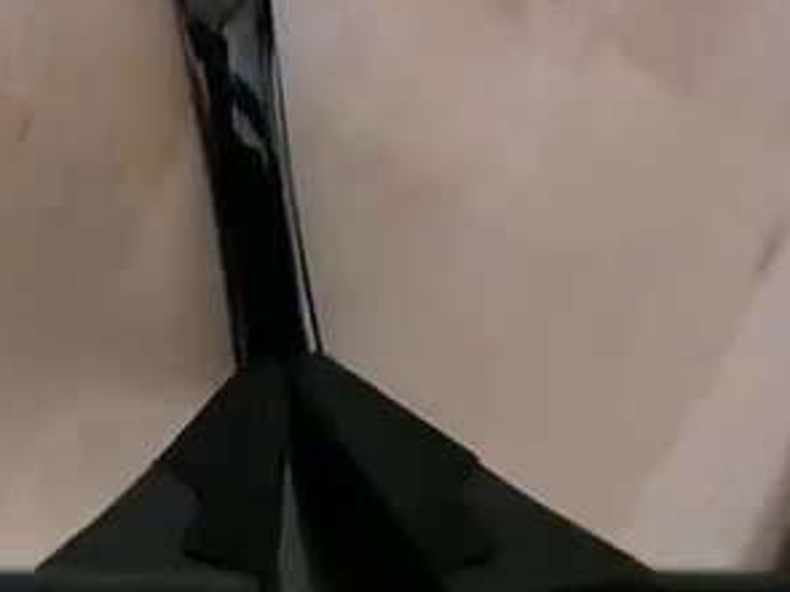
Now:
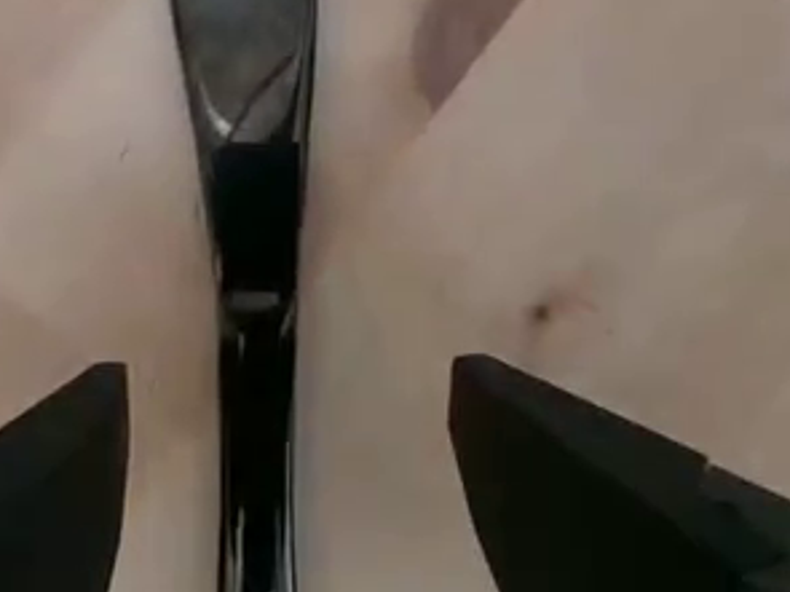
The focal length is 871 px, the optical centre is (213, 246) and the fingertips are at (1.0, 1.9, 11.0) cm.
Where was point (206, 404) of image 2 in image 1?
[182, 128]
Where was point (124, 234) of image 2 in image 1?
out of view
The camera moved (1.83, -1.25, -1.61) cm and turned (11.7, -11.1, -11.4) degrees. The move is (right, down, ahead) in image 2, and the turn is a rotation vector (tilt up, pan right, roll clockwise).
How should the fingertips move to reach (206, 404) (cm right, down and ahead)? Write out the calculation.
Match in image 1: (182, 128)
Lens distortion: small
Without the rotation = (182, 128) rotated by (-11.7, 11.1, 11.4) degrees = (357, 319)
Parallax in x = 357 - 206 = 151 px
Pixels from centre = 357 - 213 = 144 px
Depth = (focal length * move right - pixels from centre * move ahead) / parallax = (871 * 1.83 - 144 * (-1.61)) / 151 = (1593.93 - (-231.84)) / 151 = 1825.77 / 151 = 12.1 cm
Right of the camera = (x - centre x) * depth / focal length = (206 - 213) * 12.1 / 871 = -0.1 cm
Down from the camera = (y - centre y) * depth / focal length = (404 - 246) * 12.1 / 871 = 2.2 cm
Offset = (right, down, depth) - fingertips = (-0.1, 2.2, 12.1) - (1.0, 1.9, 11.0) = (-1.1, 0.3, 1.1) cm
Between the fingers? maybe
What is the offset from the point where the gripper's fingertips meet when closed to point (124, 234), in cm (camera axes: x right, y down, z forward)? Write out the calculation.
Match in image 1: out of view, so can't triangulate
Estimated depth: about 12.2 cm
Right of the camera = (x - centre x) * depth / focal length = (124 - 213) * 12.2 / 871 = -1.2 cm
Down from the camera = (y - centre y) * depth / focal length = (234 - 246) * 12.2 / 871 = -0.2 cm
Offset = (right, down, depth) - fingertips = (-1.2, -0.2, 12.2) - (1.0, 1.9, 11.0) = (-2.2, -2.1, 1.2) cm
Between the fingers? no
